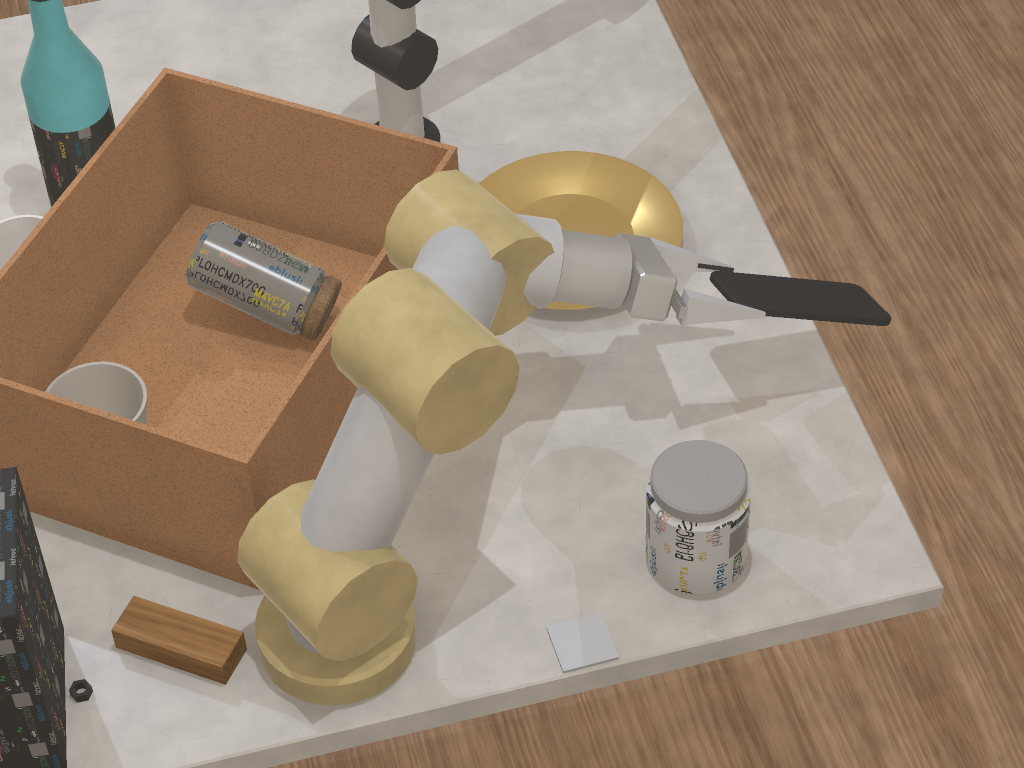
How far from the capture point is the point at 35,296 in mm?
2085

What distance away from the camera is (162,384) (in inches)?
85.01

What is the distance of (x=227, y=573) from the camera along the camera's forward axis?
2.003 metres

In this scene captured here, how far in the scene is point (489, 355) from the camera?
1.764 meters

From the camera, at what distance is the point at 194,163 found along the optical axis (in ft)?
7.461

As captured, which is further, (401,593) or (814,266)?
(814,266)

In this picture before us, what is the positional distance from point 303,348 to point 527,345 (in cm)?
20.7

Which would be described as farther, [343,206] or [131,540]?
[343,206]

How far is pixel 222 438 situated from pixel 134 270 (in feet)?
0.753

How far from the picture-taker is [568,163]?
2322 millimetres

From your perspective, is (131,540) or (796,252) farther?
(796,252)

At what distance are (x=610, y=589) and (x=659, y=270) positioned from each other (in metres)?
0.272

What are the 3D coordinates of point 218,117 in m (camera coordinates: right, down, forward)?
(-0.275, -0.249, 2.211)

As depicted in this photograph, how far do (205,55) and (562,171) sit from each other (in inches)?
16.72

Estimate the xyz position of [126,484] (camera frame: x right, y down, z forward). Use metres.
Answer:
(-0.321, 0.084, 1.969)

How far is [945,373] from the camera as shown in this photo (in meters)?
3.411

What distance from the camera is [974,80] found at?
383.9cm
